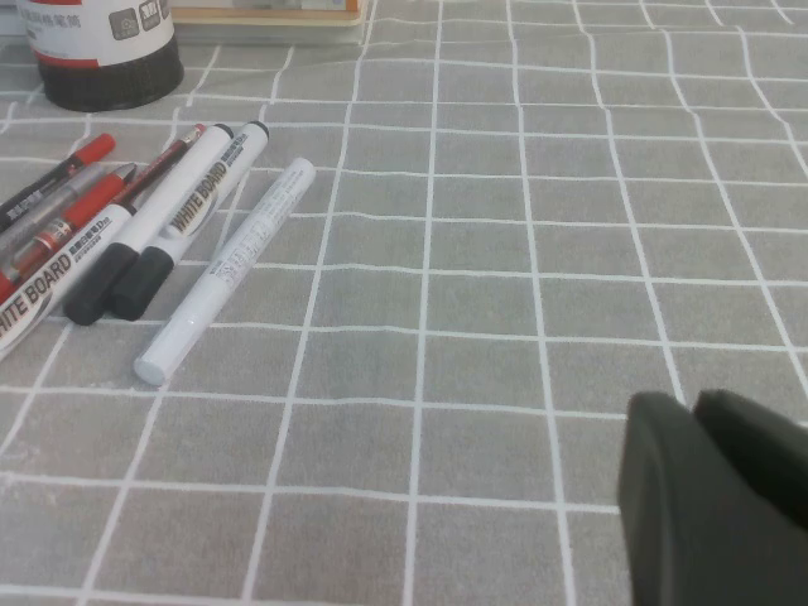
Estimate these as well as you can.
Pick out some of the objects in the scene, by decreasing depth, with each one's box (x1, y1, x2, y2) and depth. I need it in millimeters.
red pen: [0, 134, 115, 232], 378 mm
red pen: [0, 163, 136, 303], 353 mm
white marker: [134, 158, 314, 386], 330 mm
white marker: [0, 202, 138, 361], 316 mm
white marker: [107, 121, 269, 321], 314 mm
white marker: [64, 124, 232, 326], 313 mm

